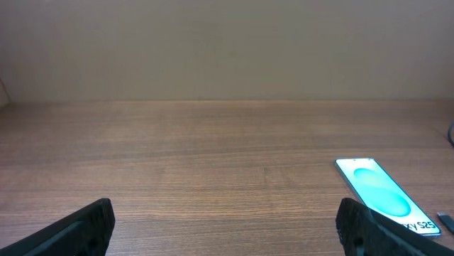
left or right from the fingertips to the phone:
Right.
TCP approach distance the phone:
20 cm.
